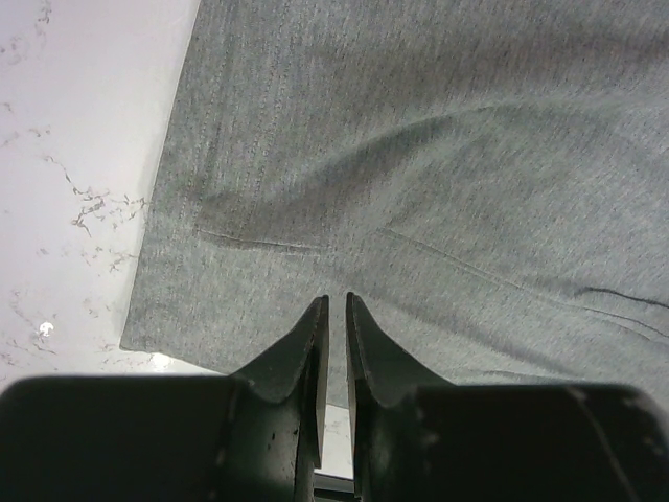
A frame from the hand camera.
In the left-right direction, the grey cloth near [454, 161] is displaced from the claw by 5 cm right.
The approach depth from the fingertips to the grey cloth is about 7 cm.
